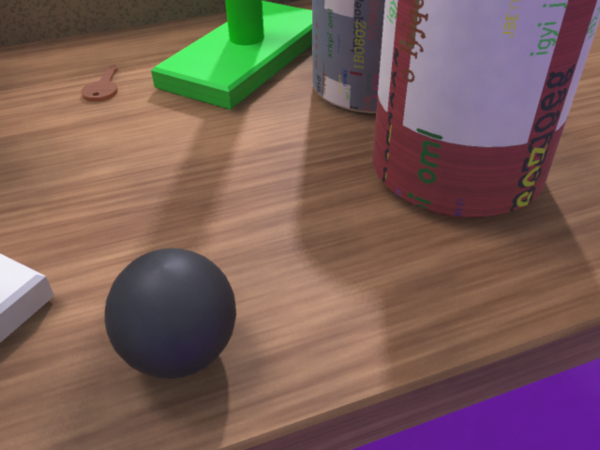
Prompt: camera to the surface at (471, 212) distance pls
Response: About 0.249 meters

Prompt: camera to the ball at (170, 313) distance pls
Response: About 0.173 meters

Prompt: camera to the key at (101, 87) distance pls
Response: About 0.351 meters

Prompt: camera to the surface at (58, 421) distance pls
Response: About 0.188 meters

Prompt: camera to the surface at (389, 233) distance pls
Response: About 0.252 meters

Prompt: camera to the surface at (68, 50) distance pls
Response: About 0.398 meters

Prompt: is the surface at (565, 36) closer than 0.4 meters to the camera
Answer yes or no.
Response: Yes

Prompt: Find how much deeper the surface at (546, 282) is than the surface at (502, 31) in this image.
Response: About 0.033 meters

